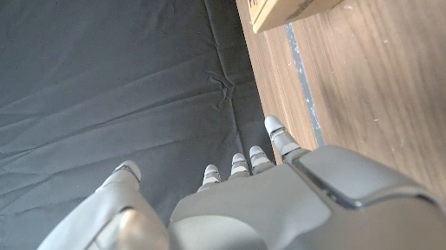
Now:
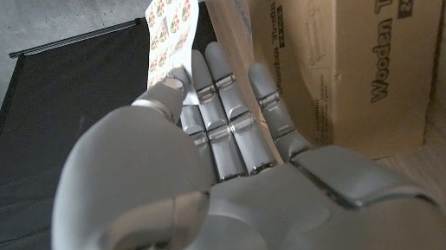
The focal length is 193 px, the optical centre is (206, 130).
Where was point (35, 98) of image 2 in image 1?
[12, 10]
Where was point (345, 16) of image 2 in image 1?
out of view
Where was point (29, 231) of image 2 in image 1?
[44, 141]
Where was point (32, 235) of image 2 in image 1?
[47, 145]
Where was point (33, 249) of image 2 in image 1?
[52, 155]
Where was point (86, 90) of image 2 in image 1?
out of view
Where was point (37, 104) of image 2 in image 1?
[16, 17]
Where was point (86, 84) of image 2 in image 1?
out of view
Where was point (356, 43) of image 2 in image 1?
out of view
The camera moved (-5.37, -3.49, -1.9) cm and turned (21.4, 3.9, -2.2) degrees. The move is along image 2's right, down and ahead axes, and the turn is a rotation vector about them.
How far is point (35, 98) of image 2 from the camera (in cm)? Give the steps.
In image 1: (12, 10)
Lens distortion: small, but non-square pixels can throw off triangulation
Depth by eye ≈ 74.5 cm
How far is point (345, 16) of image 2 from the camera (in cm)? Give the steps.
In image 1: out of view, so can't triangulate
Depth by eye ≈ 11.7 cm
